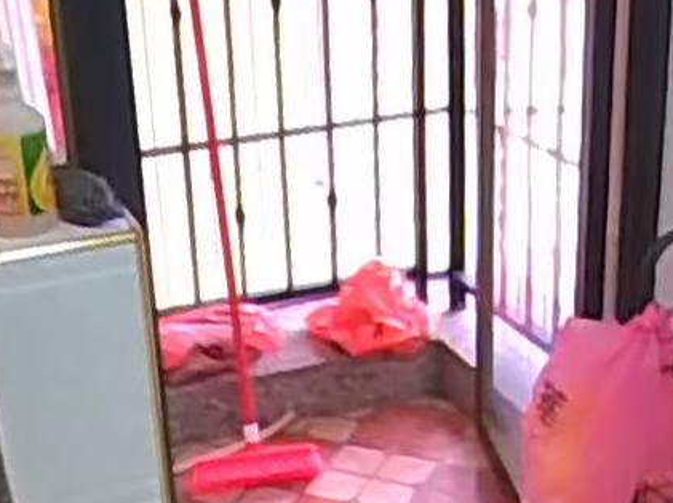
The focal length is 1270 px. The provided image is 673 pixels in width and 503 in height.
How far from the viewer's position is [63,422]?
1.429 metres

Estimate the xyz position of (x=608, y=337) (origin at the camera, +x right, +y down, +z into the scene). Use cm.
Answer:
(29.4, 9.4, 140.0)

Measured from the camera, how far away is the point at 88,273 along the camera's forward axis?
4.671 feet

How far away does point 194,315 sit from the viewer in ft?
9.341

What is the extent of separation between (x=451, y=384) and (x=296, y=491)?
0.507 metres

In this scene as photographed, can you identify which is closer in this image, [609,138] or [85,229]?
[85,229]

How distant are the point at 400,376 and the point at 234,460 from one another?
1.671 feet

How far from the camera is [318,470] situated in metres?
2.632

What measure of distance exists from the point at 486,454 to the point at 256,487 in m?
0.510

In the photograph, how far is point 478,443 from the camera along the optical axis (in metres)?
2.779

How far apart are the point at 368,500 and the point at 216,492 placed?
1.010 feet

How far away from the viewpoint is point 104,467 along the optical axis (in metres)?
1.456

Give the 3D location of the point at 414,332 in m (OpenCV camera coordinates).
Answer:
(0.181, 0.190, 2.964)

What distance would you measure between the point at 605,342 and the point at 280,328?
163.7cm

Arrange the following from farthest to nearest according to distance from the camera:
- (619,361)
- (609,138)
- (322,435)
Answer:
(322,435) > (609,138) > (619,361)

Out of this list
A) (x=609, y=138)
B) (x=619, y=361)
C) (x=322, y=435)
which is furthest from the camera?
(x=322, y=435)

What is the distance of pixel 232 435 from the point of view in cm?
272.8

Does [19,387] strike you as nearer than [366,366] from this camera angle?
Yes

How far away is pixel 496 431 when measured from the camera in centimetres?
282.9

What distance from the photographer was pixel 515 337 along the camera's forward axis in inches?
109.40

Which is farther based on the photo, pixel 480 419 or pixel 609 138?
pixel 480 419

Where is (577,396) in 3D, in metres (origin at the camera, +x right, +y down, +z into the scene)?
(0.267, 0.162, 1.425)

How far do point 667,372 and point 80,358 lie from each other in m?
0.647
